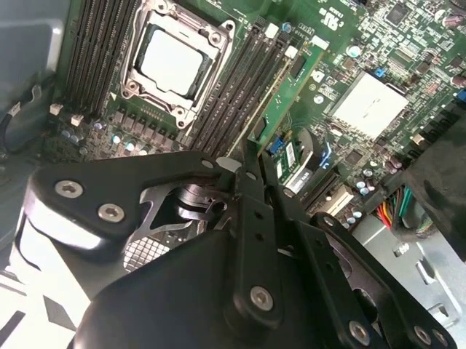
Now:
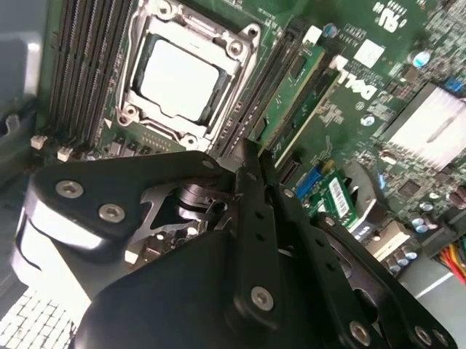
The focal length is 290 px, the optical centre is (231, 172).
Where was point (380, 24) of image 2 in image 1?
[325, 24]
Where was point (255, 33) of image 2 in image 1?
[231, 27]
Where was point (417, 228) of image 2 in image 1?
[361, 190]
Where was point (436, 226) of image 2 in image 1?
[374, 188]
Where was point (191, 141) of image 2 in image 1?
[180, 112]
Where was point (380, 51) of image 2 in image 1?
[325, 45]
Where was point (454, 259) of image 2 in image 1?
[385, 212]
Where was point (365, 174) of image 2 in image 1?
[309, 137]
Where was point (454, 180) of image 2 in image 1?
[388, 151]
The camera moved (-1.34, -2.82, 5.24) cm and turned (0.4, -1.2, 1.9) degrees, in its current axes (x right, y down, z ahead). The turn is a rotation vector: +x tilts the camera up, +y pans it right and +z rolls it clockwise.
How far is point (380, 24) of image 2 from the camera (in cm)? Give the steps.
In image 1: (325, 24)
Lens distortion: small
Without the rotation = (325, 24) rotated by (-0.4, 1.2, -1.9) degrees = (326, 22)
Shift in x = 326 - 380 = -54 px
Pixels from centre = 326 - 231 = 95 px
Depth = (focal length · move right - pixels from centre · move ahead) / shift = (290 · (-1.34) - 95 · 5.24) / (-54) = (-388.6 - 497.8) / (-54) = -886.4 / (-54) = 16.4 cm
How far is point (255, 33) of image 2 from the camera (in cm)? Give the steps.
In image 1: (231, 27)
Lens distortion: small
Without the rotation = (231, 27) rotated by (-0.4, 1.2, -1.9) degrees = (232, 29)
Shift in x = 232 - 255 = -23 px
Pixels from centre = 232 - 231 = 1 px
Depth = (focal length · move right - pixels from centre · move ahead) / shift = (290 · (-1.34) - 1 · 5.24) / (-23) = (-388.6 - 5.24) / (-23) = -393.84 / (-23) = 17.1 cm
